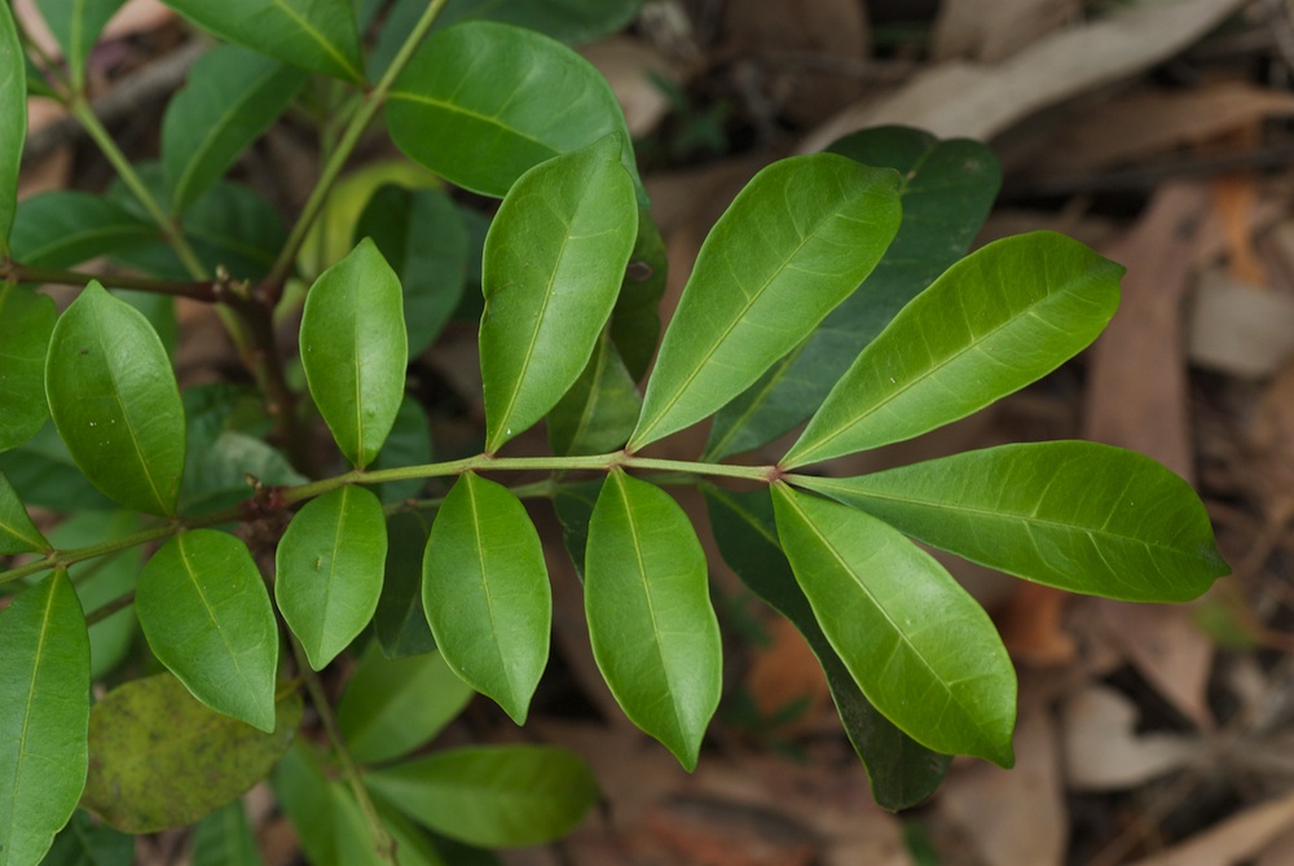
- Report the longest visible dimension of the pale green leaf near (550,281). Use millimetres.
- I'd say 70 millimetres.
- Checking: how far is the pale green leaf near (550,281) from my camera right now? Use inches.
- Roughly 14.6 inches.
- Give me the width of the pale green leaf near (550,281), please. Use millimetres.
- 30 millimetres or so.
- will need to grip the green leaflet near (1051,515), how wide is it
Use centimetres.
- Something like 3.0 centimetres.
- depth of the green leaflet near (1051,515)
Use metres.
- 0.355 metres or so.
